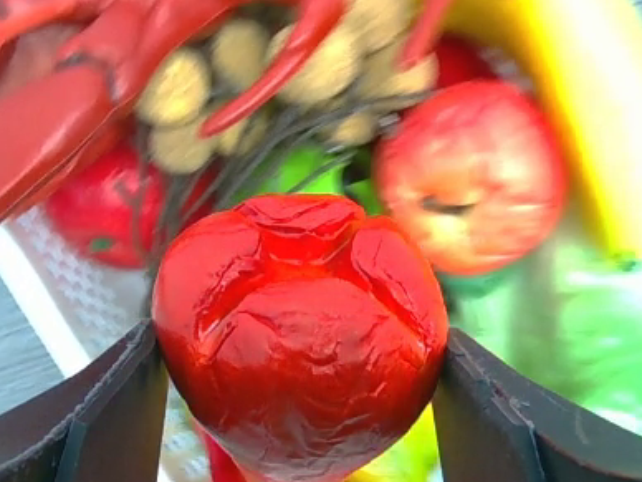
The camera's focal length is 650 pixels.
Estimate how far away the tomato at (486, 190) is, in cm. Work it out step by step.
Physical span ≈ 6.3 cm
Edges: (418, 103), (532, 249)
Apparent span = √((532 − 418)² + (249 − 103)²) = 185 px
Depth = focal length × physical span ÷ apparent span = 650 × 6.3 ÷ 185 = 22.1 cm
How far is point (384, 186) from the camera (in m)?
0.223
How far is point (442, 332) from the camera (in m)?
0.127
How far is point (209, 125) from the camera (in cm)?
17.2
